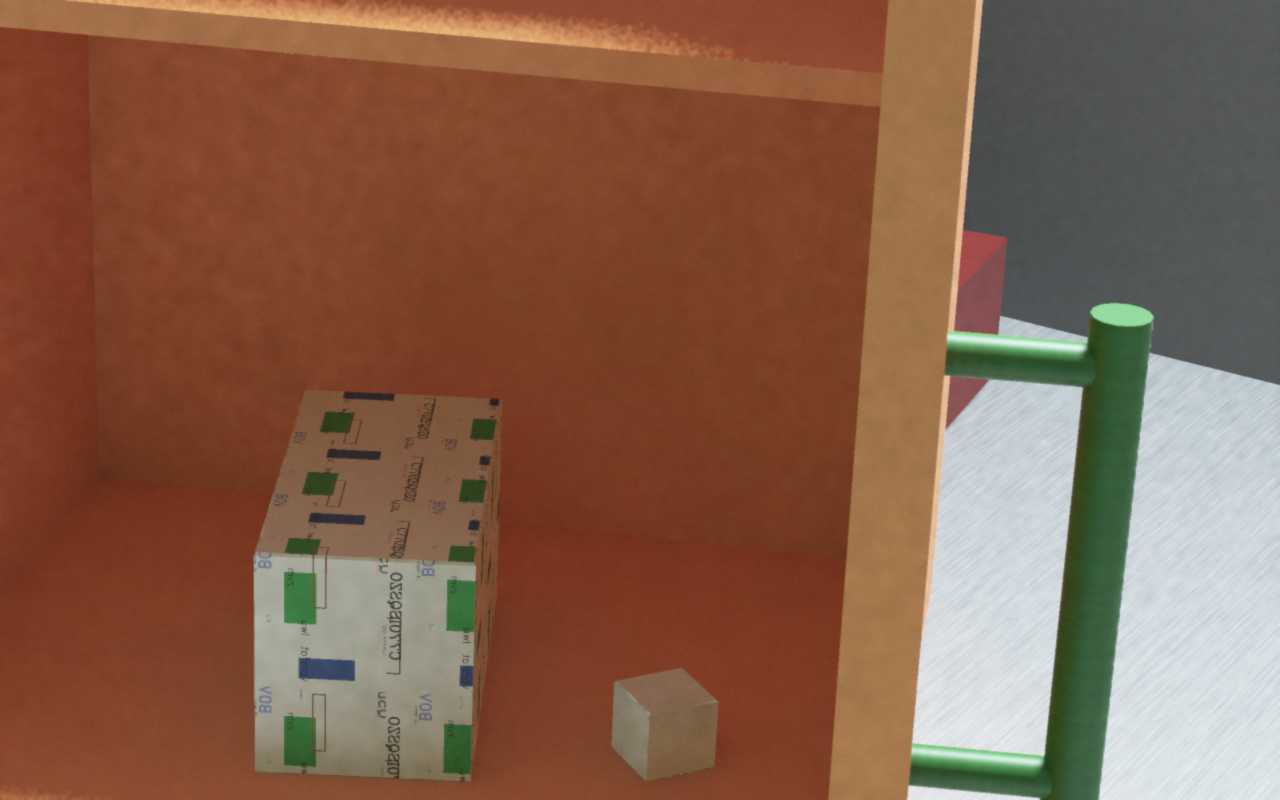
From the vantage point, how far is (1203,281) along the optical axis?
138.1cm

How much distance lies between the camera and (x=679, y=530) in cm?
118.3

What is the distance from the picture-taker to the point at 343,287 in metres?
1.17

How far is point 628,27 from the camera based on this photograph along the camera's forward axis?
2.875 ft

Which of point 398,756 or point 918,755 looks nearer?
point 918,755

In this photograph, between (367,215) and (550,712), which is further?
(367,215)

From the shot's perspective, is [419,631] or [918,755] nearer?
[918,755]

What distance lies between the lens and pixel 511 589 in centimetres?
114.1

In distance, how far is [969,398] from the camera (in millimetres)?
1341

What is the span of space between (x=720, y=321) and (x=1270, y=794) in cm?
26.0

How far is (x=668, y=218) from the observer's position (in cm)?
113.7

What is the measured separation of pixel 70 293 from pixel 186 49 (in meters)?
0.10

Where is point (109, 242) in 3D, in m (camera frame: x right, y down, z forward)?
(-0.197, -0.058, 1.178)

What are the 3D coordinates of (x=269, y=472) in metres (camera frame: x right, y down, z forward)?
(-0.140, 0.027, 1.203)

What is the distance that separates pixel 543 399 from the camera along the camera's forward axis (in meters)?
1.17

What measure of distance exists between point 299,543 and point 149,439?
0.23 meters

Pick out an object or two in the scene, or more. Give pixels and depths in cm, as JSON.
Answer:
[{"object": "box", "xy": [378, 587], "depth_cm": 98.5}]

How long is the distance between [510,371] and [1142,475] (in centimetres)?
27.7
